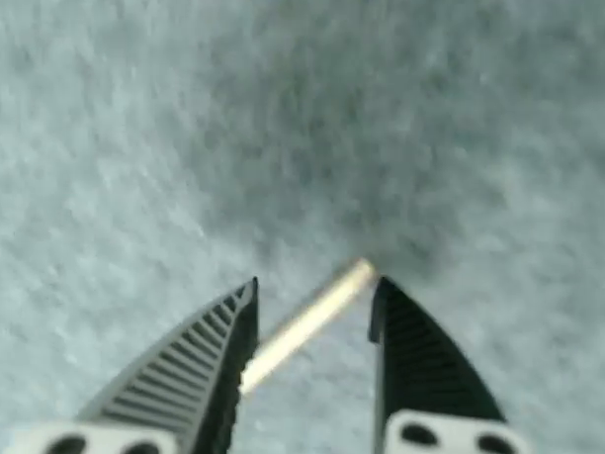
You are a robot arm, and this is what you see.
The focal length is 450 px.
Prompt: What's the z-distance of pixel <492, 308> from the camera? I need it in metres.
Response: 0.147 m

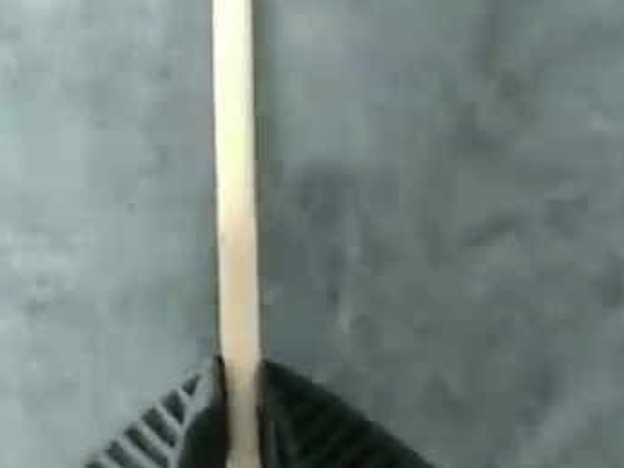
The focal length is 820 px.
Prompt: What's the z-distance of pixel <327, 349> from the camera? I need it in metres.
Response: 0.135 m

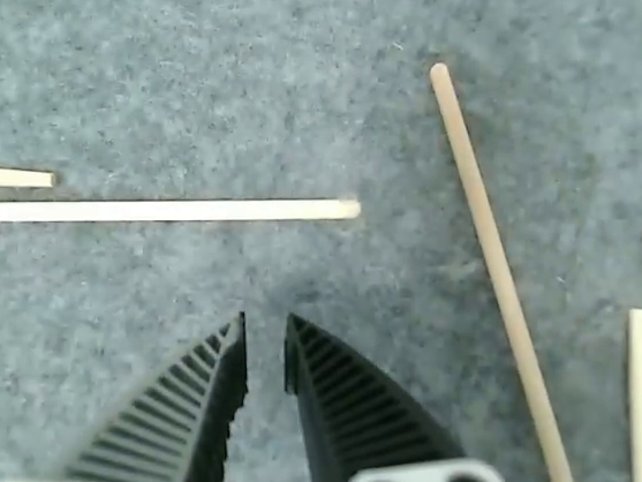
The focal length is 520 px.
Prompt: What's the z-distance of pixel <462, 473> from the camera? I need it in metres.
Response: 0.077 m

